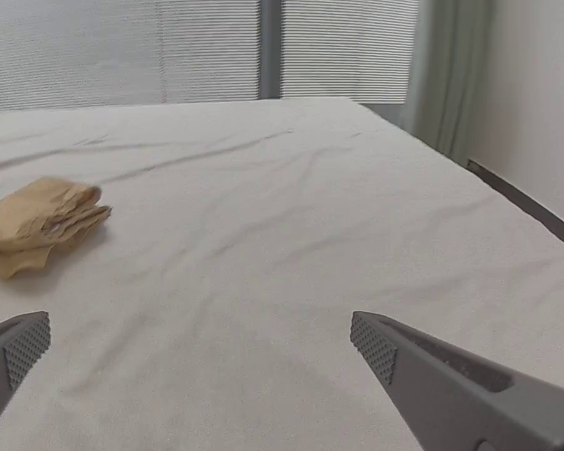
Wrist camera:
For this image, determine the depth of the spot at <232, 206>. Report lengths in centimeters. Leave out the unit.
62.1
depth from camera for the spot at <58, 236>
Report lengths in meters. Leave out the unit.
0.418
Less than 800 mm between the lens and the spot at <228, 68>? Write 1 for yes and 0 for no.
0
